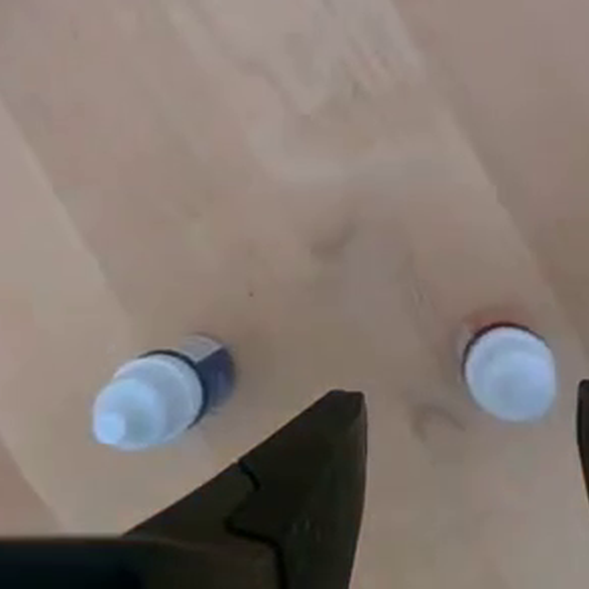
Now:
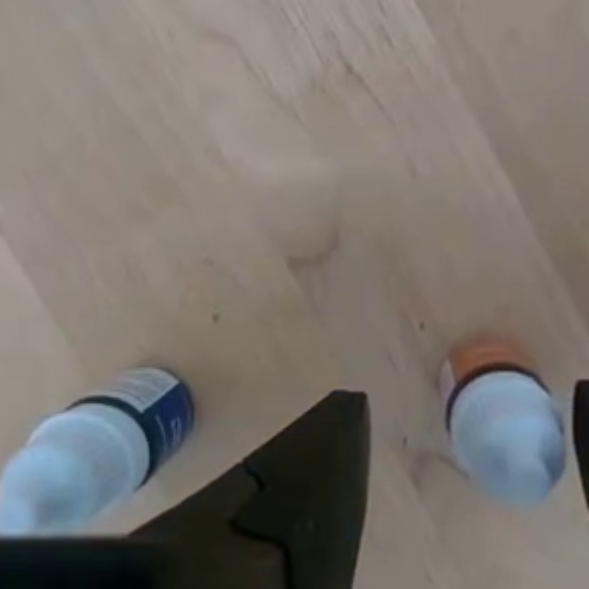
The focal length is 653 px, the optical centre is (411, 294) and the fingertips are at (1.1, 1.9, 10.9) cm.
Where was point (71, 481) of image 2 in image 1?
[151, 408]
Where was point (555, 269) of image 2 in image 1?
[532, 255]
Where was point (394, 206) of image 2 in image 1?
[396, 202]
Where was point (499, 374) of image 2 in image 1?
[503, 329]
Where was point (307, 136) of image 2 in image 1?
[325, 145]
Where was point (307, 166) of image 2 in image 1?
[325, 170]
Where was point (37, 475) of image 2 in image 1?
[125, 401]
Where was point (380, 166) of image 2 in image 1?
[383, 169]
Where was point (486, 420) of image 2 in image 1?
[495, 361]
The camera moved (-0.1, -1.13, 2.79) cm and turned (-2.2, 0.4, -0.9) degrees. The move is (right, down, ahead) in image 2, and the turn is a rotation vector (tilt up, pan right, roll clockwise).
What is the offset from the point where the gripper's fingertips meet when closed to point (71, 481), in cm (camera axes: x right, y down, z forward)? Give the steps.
Match in image 1: (151, 408)
Lens distortion: small
With the camera's turn undone = (151, 408) rotated by (2.2, -0.4, 0.9) degrees = (146, 378)
Shift in y = 378 - 481 = -103 px
Pixels from centre = 378 - 294 = 84 px
Depth = (focal length * move down - pixels from centre * move ahead) / shift = (653 * (-1.13) - 84 * 2.79) / (-103) = (-737.89 - 234.36) / (-103) = -972.25 / (-103) = 9.4 cm
Right of the camera = (x - centre x) * depth / focal length = (71 - 411) * 9.4 / 653 = -4.9 cm
Down from the camera = (y - centre y) * depth / focal length = (481 - 294) * 9.4 / 653 = 2.7 cm
From the fingertips = (right, down, depth) - fingertips = (-4.9, 2.7, 9.4) - (1.1, 1.9, 10.9) = (-6.0, 0.8, -1.5) cm
Is that point where the fingertips would close? no
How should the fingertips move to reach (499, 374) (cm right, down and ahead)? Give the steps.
Match in image 1: (503, 329)
Lens distortion: small
With the camera's turn undone = (503, 329) rotated by (2.2, -0.4, 0.9) degrees = (498, 305)
Shift in y = 305 - 374 = -69 px
Pixels from centre = 305 - 294 = 11 px
Depth = (focal length * move down - pixels from centre * move ahead) / shift = (653 * (-1.13) - 11 * 2.79) / (-69) = (-737.89 - 30.69) / (-69) = -768.58 / (-69) = 11.1 cm
Right of the camera = (x - centre x) * depth / focal length = (499 - 411) * 11.1 / 653 = 1.5 cm
Down from the camera = (y - centre y) * depth / focal length = (374 - 294) * 11.1 / 653 = 1.4 cm
From the fingertips = (right, down, depth) - fingertips = (1.5, 1.4, 11.1) - (1.1, 1.9, 10.9) = (0.4, -0.5, 0.2) cm
Is that point where the fingertips would close? yes
